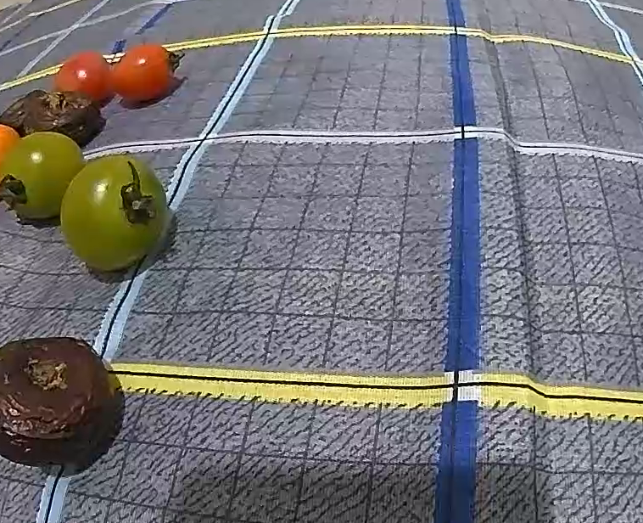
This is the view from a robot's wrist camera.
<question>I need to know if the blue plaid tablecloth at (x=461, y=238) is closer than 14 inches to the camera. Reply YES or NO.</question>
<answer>YES</answer>
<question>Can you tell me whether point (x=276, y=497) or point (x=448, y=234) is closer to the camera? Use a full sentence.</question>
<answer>Between point (x=448, y=234) and point (x=276, y=497), the nearer to the camera turns out to be point (x=276, y=497).</answer>
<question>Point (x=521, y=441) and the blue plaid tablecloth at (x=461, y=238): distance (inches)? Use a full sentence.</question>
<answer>A straight line from point (x=521, y=441) to the blue plaid tablecloth at (x=461, y=238) would be 2.6 inches long.</answer>
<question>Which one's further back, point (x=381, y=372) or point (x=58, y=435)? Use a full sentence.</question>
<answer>Comparing how far point (x=381, y=372) and point (x=58, y=435) are from the camera, the farther is point (x=381, y=372).</answer>
